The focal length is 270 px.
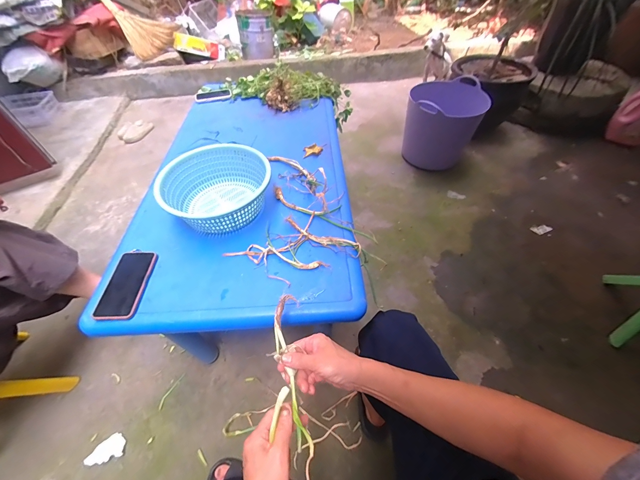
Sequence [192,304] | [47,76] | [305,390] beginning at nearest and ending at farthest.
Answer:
[305,390] < [192,304] < [47,76]

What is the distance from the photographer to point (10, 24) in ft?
5.74

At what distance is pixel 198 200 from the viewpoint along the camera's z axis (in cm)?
72.6

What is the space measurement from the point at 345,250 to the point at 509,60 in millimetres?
1639

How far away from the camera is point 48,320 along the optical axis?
107.7cm

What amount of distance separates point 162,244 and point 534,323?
123.5 centimetres

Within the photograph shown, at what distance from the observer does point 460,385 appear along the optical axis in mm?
367

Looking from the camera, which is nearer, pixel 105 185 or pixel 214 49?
pixel 105 185

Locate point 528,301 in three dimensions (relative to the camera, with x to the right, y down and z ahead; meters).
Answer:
(0.795, 0.234, 1.034)

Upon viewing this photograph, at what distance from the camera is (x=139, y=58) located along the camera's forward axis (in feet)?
6.91

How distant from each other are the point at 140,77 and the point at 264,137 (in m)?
1.73

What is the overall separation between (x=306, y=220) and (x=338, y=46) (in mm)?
2381

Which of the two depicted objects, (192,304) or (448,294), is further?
(448,294)

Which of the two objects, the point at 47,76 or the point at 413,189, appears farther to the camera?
the point at 47,76

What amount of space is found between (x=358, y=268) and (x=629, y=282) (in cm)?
108.1

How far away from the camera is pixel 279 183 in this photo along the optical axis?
2.580 feet

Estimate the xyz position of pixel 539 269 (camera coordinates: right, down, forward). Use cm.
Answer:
(95.4, 12.8, 117.8)

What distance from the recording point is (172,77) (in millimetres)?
2065

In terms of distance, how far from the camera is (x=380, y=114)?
206.4cm

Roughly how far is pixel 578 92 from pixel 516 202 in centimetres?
67.7

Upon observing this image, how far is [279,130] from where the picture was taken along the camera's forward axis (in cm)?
98.6

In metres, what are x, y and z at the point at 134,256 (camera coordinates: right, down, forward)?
(-0.434, 0.039, 0.636)

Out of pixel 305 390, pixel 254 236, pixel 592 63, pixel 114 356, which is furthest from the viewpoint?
pixel 592 63
